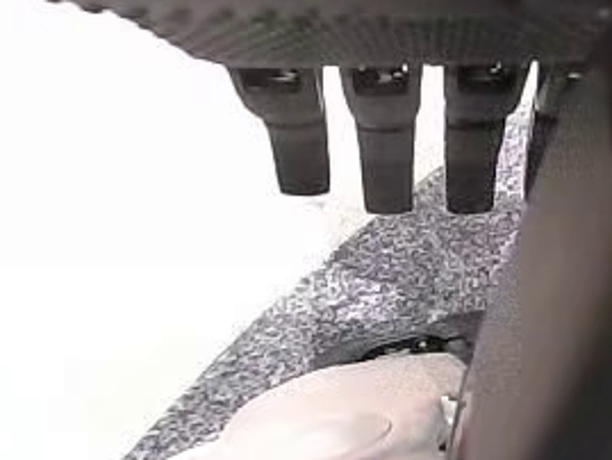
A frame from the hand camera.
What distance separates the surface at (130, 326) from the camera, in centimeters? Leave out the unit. 52.3
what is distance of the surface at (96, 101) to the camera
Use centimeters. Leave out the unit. 55.7
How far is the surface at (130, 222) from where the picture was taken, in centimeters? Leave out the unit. 53.7
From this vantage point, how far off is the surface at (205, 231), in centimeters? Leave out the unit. 52.7
